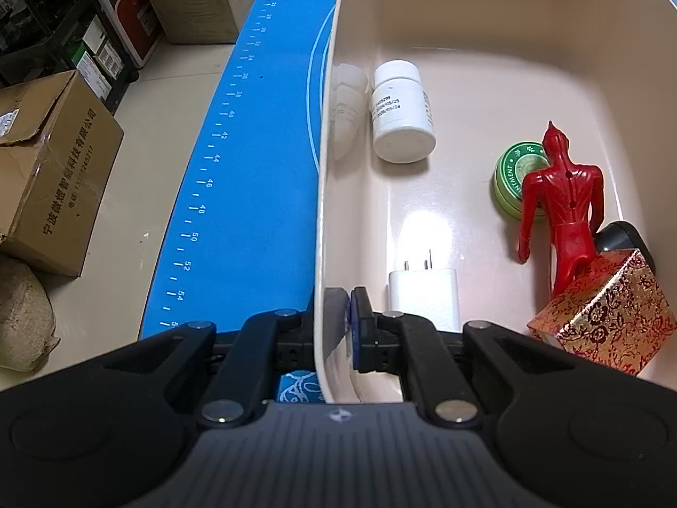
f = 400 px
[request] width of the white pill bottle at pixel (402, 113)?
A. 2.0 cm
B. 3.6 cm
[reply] B
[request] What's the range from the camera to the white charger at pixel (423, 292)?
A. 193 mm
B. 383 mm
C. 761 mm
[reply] A
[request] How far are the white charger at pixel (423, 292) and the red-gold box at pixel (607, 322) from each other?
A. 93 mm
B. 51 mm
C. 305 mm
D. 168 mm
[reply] A
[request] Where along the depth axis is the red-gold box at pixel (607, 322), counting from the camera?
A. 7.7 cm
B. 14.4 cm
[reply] B
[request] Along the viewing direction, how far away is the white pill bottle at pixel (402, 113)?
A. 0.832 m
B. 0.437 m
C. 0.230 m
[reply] C
